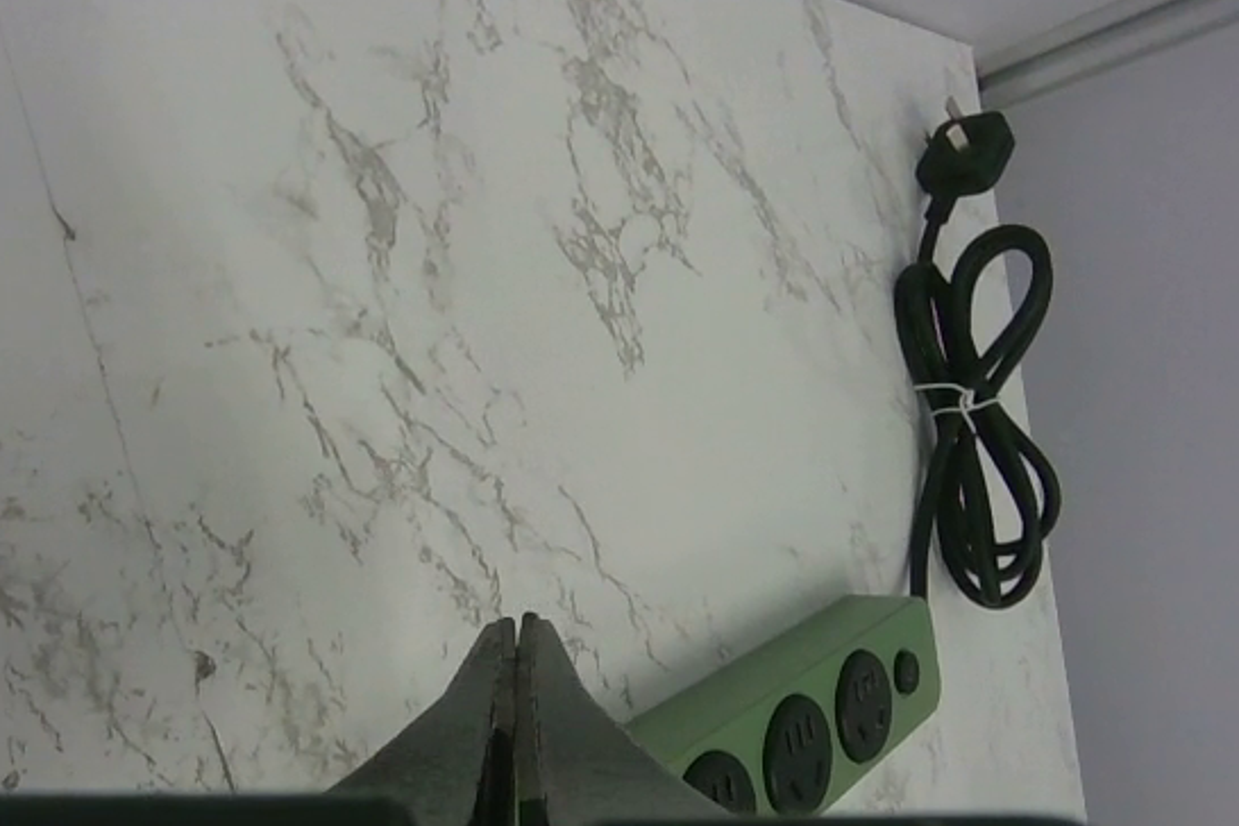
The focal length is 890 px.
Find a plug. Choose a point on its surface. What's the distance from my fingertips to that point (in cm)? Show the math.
Where the fingertips would meet: at (516, 643), depth ≈ 14.9 cm
Plug: at (970, 153), depth ≈ 40.9 cm
Forward = object depth − fingertip depth = 40.9 − 14.9 = 26.0 cm
Right of the fingertips ≈ 20.7 cm
Down from the fingertips ≈ -19.4 cm
Distance = √(forward² + right² + down²) = √(26.0² + 20.7² + (-19.4)²) = 38.5 cm
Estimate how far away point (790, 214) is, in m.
0.339
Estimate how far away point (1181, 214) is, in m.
0.505
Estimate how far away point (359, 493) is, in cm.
19.6
